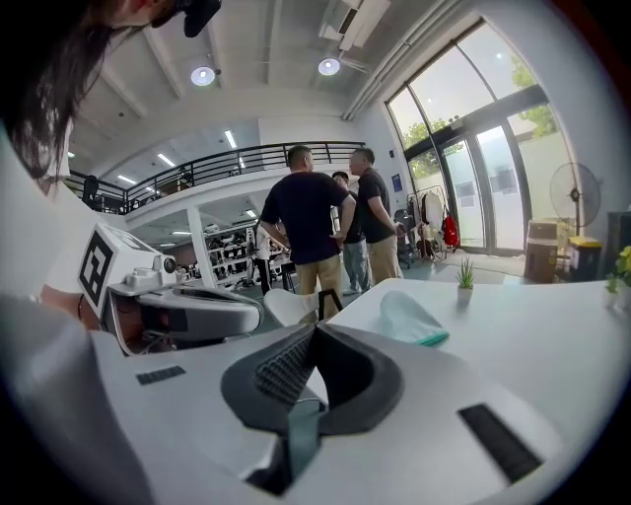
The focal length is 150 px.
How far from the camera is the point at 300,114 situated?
356.0 centimetres

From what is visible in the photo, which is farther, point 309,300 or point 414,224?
point 414,224

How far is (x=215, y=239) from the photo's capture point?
11.606ft

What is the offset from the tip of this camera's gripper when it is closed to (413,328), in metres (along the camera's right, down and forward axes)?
(0.245, 0.142, 0.192)

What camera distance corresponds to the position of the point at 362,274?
1.777m

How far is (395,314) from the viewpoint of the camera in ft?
1.171

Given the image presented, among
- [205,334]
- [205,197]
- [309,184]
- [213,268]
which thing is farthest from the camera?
[213,268]

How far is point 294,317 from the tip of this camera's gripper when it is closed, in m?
0.810

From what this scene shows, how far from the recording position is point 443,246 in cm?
252.9

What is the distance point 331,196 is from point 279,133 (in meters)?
4.012

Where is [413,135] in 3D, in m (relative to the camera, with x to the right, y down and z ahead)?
(2.428, -2.820, 2.755)

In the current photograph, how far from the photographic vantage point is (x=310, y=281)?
117.0 cm

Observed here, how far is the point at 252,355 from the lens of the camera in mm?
57

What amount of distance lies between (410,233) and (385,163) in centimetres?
228.2

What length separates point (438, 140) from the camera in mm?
2224

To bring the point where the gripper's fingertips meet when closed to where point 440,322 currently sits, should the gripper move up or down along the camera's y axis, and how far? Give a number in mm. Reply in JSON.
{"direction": "down", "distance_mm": 147}

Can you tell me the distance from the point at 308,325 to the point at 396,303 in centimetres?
37.8

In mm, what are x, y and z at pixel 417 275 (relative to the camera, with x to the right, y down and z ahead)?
(1735, 456, 2229)

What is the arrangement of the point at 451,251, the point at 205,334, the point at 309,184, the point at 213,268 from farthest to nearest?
the point at 213,268
the point at 451,251
the point at 309,184
the point at 205,334

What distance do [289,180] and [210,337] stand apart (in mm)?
1051

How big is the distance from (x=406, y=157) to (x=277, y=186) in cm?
392.3

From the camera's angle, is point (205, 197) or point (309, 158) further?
point (205, 197)

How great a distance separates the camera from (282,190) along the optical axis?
986 mm

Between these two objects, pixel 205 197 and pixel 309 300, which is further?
pixel 205 197

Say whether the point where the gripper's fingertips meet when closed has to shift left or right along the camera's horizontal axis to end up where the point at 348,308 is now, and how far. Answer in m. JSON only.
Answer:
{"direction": "right", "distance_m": 0.126}

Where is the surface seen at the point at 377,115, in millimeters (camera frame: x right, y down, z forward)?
(1761, -3832, 3236)

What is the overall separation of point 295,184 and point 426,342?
104.4cm
